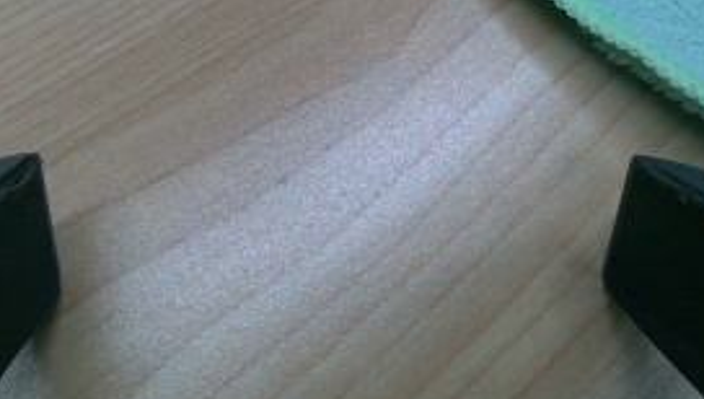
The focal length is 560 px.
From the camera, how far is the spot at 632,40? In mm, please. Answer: I'd say 118 millimeters.
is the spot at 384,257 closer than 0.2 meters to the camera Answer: yes
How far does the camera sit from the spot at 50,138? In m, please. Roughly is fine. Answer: It's roughly 0.10 meters from the lens.
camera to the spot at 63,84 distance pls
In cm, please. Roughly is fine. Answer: It's about 11 centimeters away.
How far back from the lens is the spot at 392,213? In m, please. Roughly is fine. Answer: That's 0.10 meters.
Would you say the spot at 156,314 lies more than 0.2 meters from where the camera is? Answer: no
